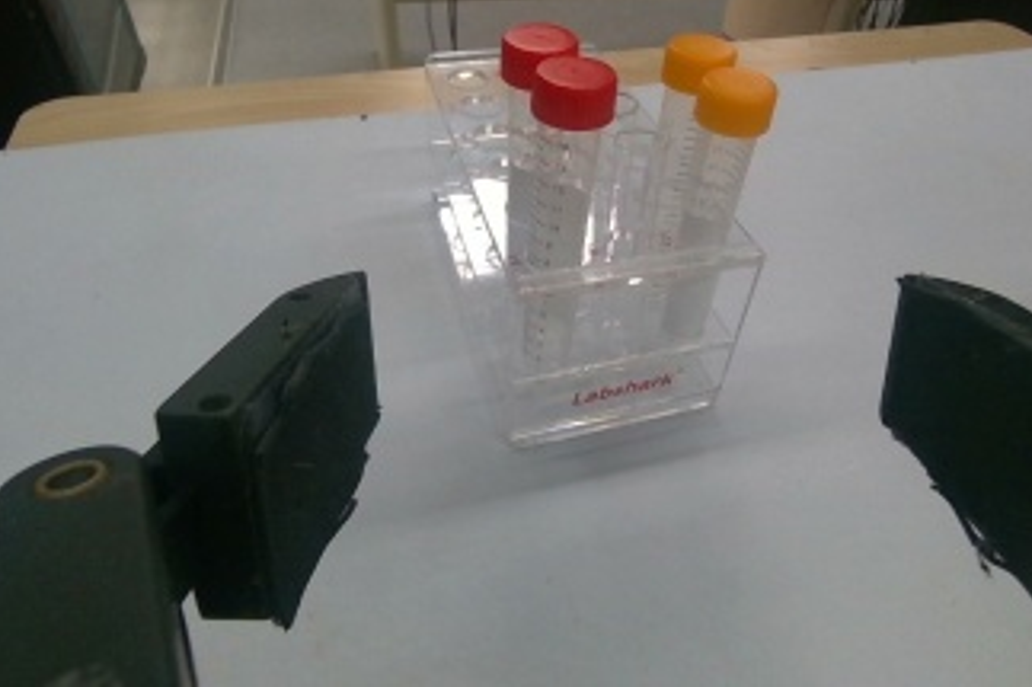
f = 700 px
The red cap at pixel 576,78 is roughly 0.020 metres across.
